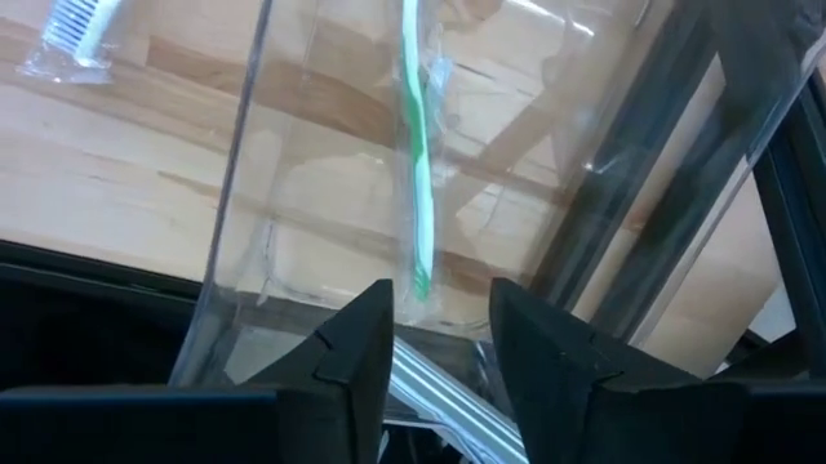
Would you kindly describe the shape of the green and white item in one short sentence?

It is long, thin and slightly curved.

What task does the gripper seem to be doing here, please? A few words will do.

Picking an item from a bin

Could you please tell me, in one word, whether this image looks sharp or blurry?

Blurry

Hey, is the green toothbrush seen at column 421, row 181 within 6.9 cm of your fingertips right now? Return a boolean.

False

